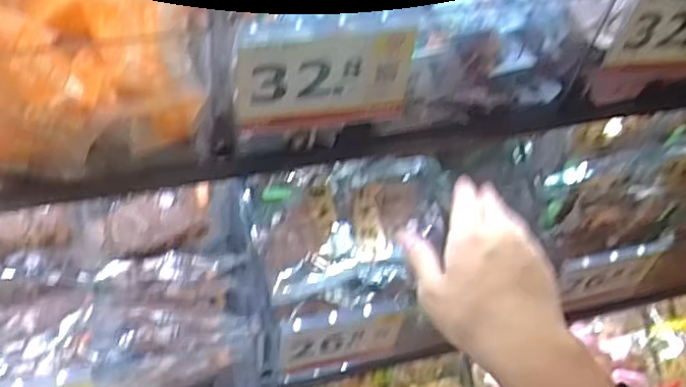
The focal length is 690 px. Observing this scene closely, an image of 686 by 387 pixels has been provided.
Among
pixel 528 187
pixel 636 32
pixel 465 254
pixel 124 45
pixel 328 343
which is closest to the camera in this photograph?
pixel 124 45

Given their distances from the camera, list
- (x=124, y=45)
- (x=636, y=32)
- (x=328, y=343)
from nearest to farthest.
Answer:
(x=124, y=45) < (x=636, y=32) < (x=328, y=343)

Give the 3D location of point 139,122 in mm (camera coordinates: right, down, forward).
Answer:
(-101, -35, 343)

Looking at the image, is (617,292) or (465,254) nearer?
(465,254)

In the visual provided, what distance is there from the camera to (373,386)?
745 millimetres

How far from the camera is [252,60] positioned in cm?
33.2

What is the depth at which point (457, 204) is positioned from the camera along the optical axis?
19.78 inches

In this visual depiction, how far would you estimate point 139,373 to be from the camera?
469 millimetres

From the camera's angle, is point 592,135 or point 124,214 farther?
point 592,135

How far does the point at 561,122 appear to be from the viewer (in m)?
0.458

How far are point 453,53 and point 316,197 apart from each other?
21.7 cm

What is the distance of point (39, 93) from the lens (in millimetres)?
319

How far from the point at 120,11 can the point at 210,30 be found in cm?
4.6

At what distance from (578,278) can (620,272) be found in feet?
0.132

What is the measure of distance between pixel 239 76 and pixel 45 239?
25.5 centimetres

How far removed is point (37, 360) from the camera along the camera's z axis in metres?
0.461

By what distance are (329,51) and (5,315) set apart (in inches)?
12.32

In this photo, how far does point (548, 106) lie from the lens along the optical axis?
44.0cm

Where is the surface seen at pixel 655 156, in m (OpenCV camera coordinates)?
(0.254, -0.030, 0.557)

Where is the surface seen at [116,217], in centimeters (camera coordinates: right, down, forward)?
(-16.0, 1.7, 48.4)

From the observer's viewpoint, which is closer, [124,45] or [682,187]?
[124,45]

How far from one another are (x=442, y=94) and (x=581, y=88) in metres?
0.104

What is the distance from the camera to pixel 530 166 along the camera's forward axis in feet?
1.864
